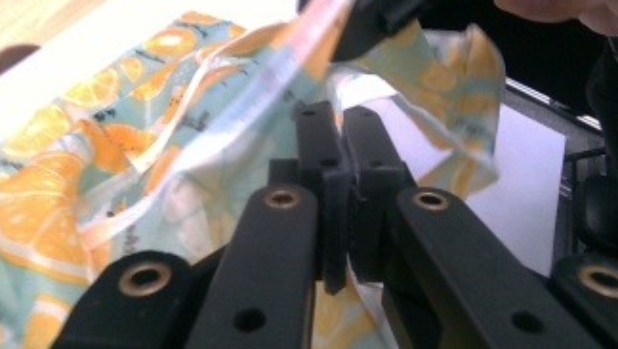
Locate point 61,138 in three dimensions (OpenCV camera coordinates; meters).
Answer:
(-0.187, -0.027, 0.311)

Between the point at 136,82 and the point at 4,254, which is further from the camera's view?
the point at 136,82

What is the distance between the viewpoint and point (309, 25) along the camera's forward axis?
114mm

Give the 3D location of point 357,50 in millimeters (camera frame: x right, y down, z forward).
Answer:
(14, -36, 122)

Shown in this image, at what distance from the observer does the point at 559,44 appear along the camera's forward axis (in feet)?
4.469

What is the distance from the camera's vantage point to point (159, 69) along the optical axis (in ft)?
1.241

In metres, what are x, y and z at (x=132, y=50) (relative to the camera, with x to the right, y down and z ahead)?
(-0.165, -0.116, 0.386)

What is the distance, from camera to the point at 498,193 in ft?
1.354

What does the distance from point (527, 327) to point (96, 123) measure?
0.350 meters

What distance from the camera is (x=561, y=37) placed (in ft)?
4.390

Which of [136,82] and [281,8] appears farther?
[281,8]

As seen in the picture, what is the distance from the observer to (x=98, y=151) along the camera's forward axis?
312 millimetres

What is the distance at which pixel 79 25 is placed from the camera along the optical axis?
388mm

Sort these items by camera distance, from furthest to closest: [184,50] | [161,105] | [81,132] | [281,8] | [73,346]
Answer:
1. [281,8]
2. [184,50]
3. [161,105]
4. [81,132]
5. [73,346]

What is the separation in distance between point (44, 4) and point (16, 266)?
0.990 feet

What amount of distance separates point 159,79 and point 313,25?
0.294 metres

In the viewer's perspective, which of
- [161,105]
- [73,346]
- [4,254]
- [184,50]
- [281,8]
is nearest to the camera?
[73,346]

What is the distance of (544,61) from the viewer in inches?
56.37

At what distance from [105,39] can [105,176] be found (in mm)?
156

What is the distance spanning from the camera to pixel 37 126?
318 millimetres

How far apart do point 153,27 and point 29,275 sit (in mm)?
266

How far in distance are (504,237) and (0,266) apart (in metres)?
0.394

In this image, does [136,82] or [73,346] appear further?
[136,82]
